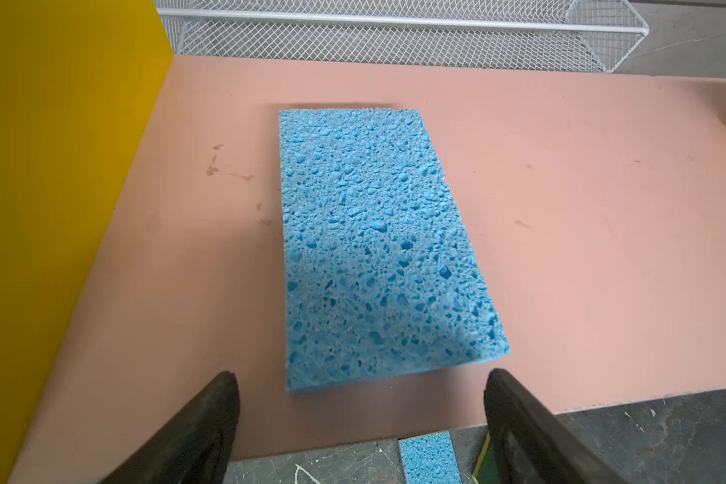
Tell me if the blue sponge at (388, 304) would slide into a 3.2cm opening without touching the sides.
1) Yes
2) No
2)
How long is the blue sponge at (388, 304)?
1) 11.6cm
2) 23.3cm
1)
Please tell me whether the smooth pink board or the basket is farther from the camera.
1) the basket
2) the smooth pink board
1)
